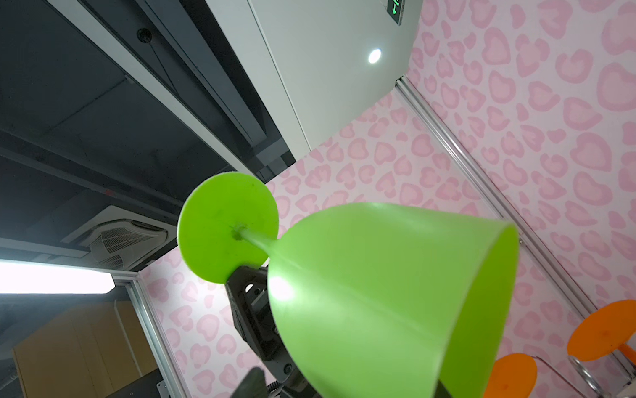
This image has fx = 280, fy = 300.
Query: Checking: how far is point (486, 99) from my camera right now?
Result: 26.3 inches
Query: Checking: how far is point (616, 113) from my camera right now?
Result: 16.9 inches
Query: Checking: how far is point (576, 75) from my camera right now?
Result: 18.1 inches
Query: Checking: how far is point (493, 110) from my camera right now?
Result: 26.1 inches
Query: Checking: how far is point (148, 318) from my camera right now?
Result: 33.4 inches
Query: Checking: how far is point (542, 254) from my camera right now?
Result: 28.1 inches
